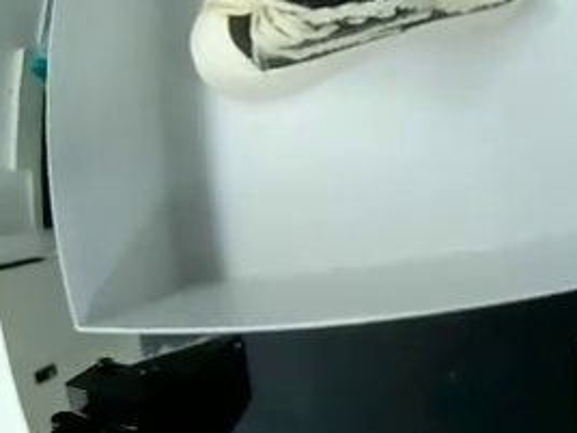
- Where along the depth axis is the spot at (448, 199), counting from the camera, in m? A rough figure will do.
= 0.32
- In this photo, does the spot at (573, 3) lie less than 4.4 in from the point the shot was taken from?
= No
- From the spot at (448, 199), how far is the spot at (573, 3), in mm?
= 188
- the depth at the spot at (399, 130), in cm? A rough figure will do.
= 32
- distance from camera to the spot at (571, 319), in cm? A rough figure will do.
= 30
